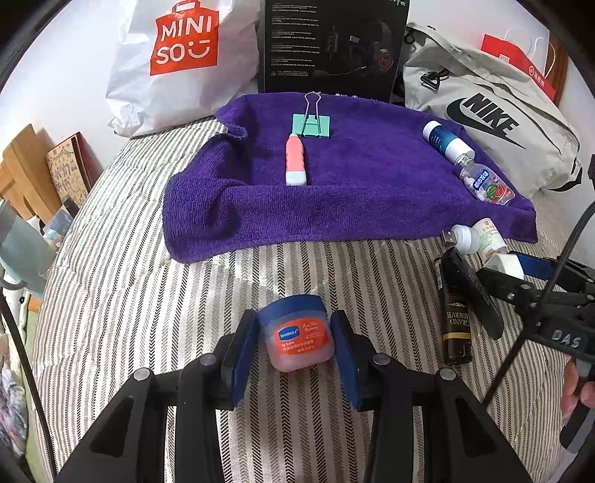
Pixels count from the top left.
The small lip balm jar near [298, 337] lies at roughly 10.2 cm from the camera.
The nearer to the camera, of the blue-white bottle near [444, 140] and the surface at [479, 303], is the surface at [479, 303].
Between the purple towel near [335, 193] and the green binder clip near [311, 125], the more distant from the lens is the green binder clip.
Measured from the camera, the dark lighter near [456, 323] is 11.4 cm away.
Straight-line distance, the green binder clip near [311, 125] to the surface at [134, 226]: 20.6 cm.
Looking through the camera, the surface at [208, 106] is about 24.2 cm away.
